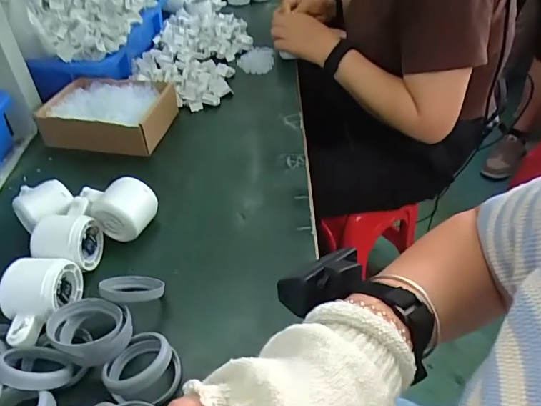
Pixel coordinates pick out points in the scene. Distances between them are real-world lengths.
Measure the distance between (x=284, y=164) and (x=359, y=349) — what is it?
0.373 meters

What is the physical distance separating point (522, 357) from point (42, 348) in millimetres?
370

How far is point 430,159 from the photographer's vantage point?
2.807 ft

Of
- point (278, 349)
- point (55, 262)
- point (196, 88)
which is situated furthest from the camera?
point (196, 88)

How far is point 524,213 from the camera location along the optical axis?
11.67 inches

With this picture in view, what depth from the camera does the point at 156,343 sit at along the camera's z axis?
0.383m

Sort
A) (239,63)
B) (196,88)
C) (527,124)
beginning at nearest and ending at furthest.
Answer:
(196,88) < (239,63) < (527,124)

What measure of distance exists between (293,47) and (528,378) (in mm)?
736

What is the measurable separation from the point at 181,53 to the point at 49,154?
33.9 cm

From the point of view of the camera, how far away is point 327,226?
976 millimetres

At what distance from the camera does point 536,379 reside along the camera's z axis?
8.09 inches

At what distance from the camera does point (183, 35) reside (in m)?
0.891

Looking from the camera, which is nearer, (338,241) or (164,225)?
(164,225)

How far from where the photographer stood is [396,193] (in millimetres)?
893

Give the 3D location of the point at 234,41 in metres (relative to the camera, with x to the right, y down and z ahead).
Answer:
(-0.073, -0.324, 0.873)

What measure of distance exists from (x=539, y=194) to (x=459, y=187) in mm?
1497

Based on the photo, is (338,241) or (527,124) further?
(527,124)

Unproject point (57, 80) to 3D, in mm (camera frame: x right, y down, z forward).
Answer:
(-346, -199, 705)

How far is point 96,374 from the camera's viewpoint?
369 millimetres

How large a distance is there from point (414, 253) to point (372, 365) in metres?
0.133

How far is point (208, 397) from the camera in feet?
0.717

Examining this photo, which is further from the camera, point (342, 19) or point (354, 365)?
point (342, 19)

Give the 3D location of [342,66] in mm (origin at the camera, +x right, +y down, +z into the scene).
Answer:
(123, -232, 738)
